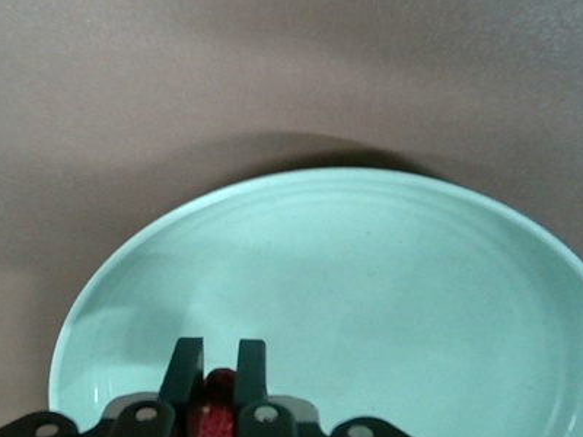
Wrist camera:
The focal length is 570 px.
Euclidean the spot at (261, 421)–the spot at (217, 262) (centimeters): 8.2
the spot at (181, 380) depth (from camera) (centimeters): 13.7
the spot at (513, 216) z-depth (centimeters): 16.9
nearer the camera, the spot at (107, 238) or the spot at (459, 12): spot at (459, 12)
